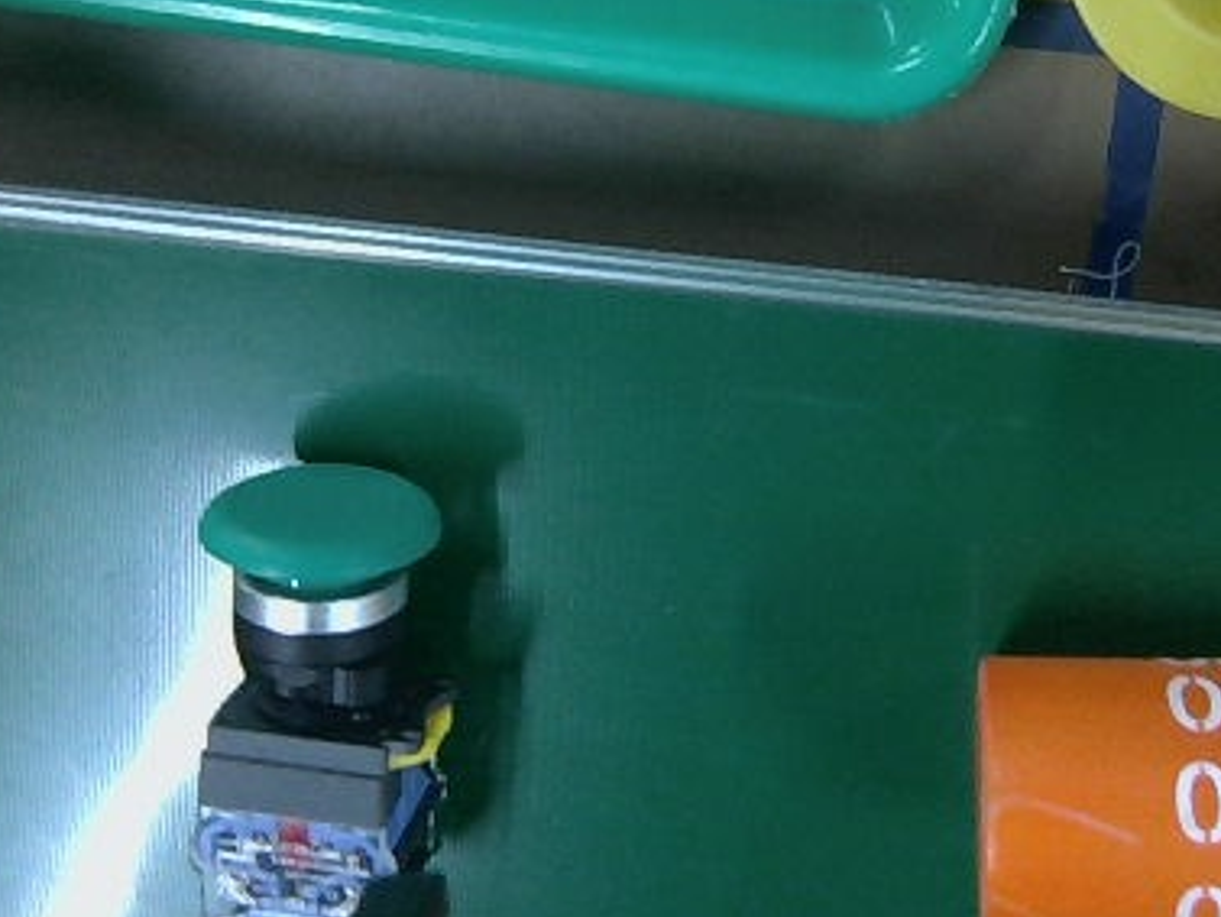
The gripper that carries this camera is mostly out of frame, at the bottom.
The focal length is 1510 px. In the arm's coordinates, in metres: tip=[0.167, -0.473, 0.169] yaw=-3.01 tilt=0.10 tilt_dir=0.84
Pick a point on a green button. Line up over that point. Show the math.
Green button: at (315, 533)
Spot straight below the gripper: (900, 584)
Gap right in the image ≈ -0.095 m
Gap up in the image ≈ 0.018 m
Image right, in the arm's axes = (cos(yaw), sin(yaw)) = (cos(-3.01), sin(-3.01)) = (-0.991, -0.131)
Image up, in the arm's axes = (-sin(yaw), cos(yaw)) = (0.131, -0.991)
Move = gap right × image right + gap up × image up = -0.095 × (-0.991, -0.131) + 0.018 × (0.131, -0.991) = (0.097, -0.005) m
Goal = tip + move = (0.167, -0.473) + (0.097, -0.005) = (0.264, -0.478) m
Distance to move = √(0.097² + (-0.005)²) = 0.097 m
Lined up to begin with (within 0.02 m)? 0.097 ≥ 0.02, so no
